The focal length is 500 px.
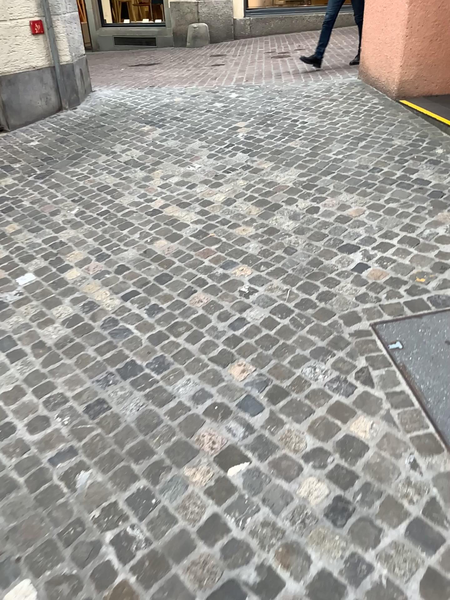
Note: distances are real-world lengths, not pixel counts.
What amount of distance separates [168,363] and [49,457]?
0.59 metres

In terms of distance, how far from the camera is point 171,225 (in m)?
3.14

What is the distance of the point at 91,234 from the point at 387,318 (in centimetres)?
193

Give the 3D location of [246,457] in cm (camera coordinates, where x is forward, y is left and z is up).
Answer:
(168, -7, -55)

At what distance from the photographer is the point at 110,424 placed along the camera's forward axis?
1873 millimetres

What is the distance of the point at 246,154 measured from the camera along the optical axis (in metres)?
3.92

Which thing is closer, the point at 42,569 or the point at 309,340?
the point at 42,569

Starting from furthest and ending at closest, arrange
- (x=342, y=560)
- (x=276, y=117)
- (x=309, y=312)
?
1. (x=276, y=117)
2. (x=309, y=312)
3. (x=342, y=560)

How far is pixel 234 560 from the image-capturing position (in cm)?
140

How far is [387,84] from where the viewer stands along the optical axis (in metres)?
4.78

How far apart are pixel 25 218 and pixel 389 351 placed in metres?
2.70

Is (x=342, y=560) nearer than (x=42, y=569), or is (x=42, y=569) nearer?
(x=342, y=560)

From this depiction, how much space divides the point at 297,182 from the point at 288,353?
5.47 ft

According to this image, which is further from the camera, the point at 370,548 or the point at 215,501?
the point at 215,501

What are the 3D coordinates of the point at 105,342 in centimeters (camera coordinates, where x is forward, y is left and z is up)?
(228, 54, -22)

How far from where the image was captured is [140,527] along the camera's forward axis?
1511mm

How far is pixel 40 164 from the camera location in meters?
4.47

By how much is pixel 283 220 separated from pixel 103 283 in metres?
1.11

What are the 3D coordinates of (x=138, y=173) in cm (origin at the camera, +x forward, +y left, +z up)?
(393, 67, 94)

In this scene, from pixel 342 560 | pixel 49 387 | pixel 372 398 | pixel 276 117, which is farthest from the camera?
pixel 276 117

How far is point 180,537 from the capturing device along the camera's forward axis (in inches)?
57.9

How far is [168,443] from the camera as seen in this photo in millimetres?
1766

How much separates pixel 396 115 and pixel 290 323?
2.84 meters
